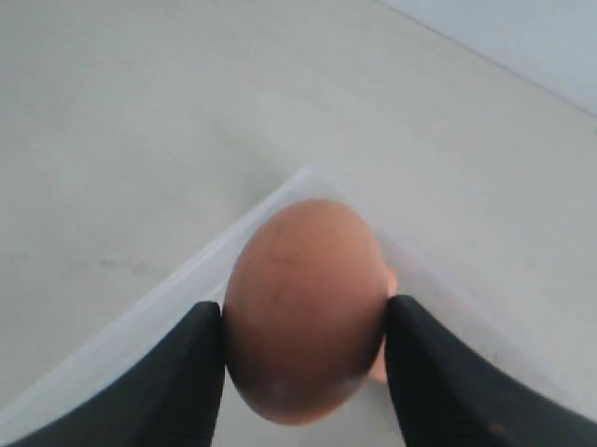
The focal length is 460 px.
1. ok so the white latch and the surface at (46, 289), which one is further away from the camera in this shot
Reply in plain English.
I can't find the white latch in this picture.
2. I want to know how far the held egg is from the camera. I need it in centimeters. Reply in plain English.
The camera is 9.7 centimeters from the held egg.
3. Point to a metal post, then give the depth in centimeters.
I can't tell, because I don't see any metal post.
